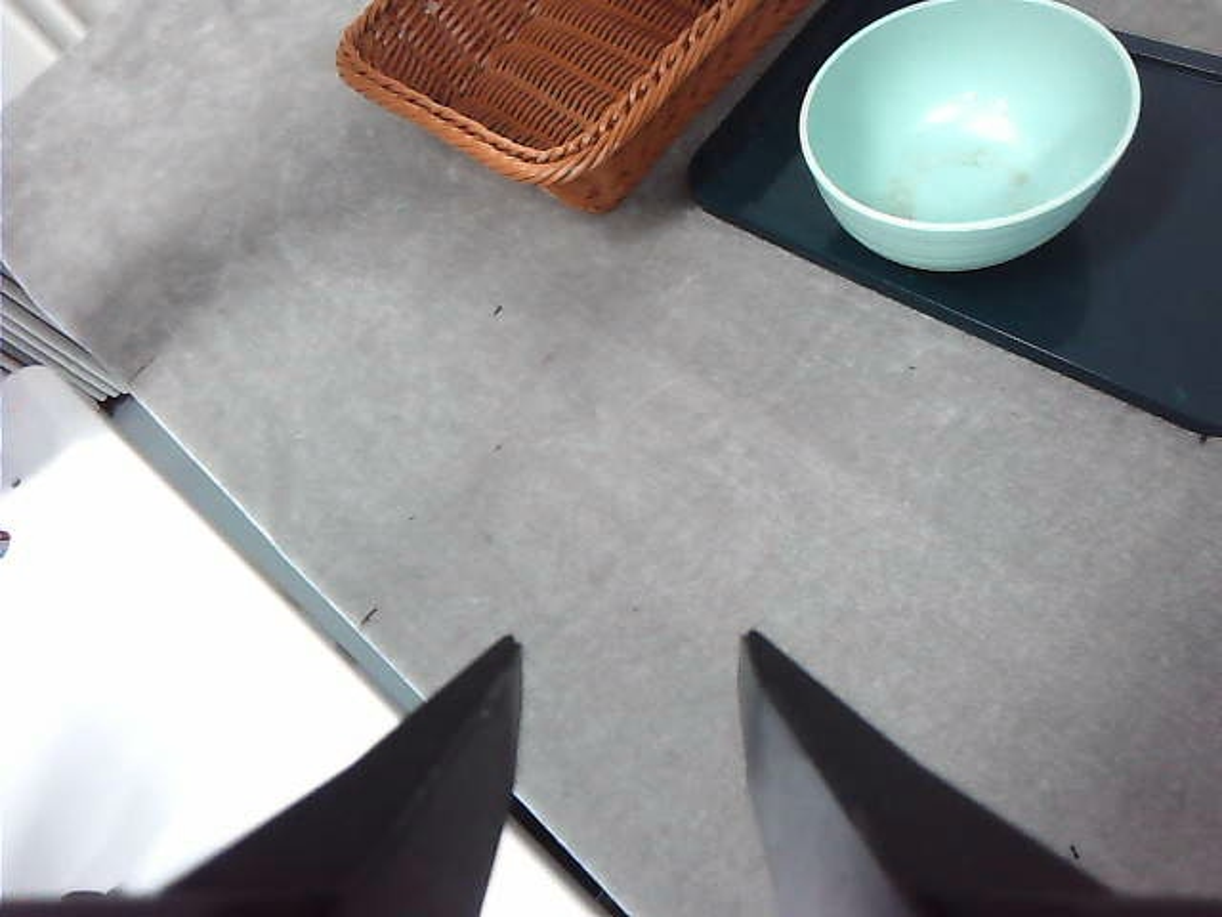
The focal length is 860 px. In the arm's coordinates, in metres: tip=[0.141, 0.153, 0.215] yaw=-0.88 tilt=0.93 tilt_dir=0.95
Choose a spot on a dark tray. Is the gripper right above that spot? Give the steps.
Dark tray: at (1114, 304)
Spot straight below the gripper: (815, 830)
Gap right in the picture ≈ 0.133 m
Gap up in the picture ≈ 0.183 m
Picture right, in the arm's axes = (cos(yaw), sin(yaw)) = (cos(-0.88), sin(-0.88)) = (0.637, -0.771)
Picture up, in the arm's axes = (-sin(yaw), cos(yaw)) = (0.771, 0.637)
Move = gap right × picture right + gap up × picture up = 0.133 × (0.637, -0.771) + 0.183 × (0.771, 0.637) = (0.226, 0.014) m
Goal = tip + move = (0.141, 0.153) + (0.226, 0.014) = (0.367, 0.167) m
Distance to move = √(0.226² + 0.014²) = 0.226 m
Lined up (within 0.02 m)? 0.226 ≥ 0.02, so no
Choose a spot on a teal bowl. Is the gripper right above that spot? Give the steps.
Teal bowl: at (965, 125)
Spot straight below the gripper: (815, 830)
Gap right in the picture ≈ 0.095 m
Gap up in the picture ≈ 0.280 m
Picture right, in the arm's axes = (cos(yaw), sin(yaw)) = (cos(-0.88), sin(-0.88)) = (0.637, -0.771)
Picture up, in the arm's axes = (-sin(yaw), cos(yaw)) = (0.771, 0.637)
Move = gap right × picture right + gap up × picture up = 0.095 × (0.637, -0.771) + 0.280 × (0.771, 0.637) = (0.276, 0.105) m
Goal = tip + move = (0.141, 0.153) + (0.276, 0.105) = (0.417, 0.258) m
Distance to move = √(0.276² + 0.105²) = 0.295 m
Lined up (within 0.02 m)? 0.295 ≥ 0.02, so no
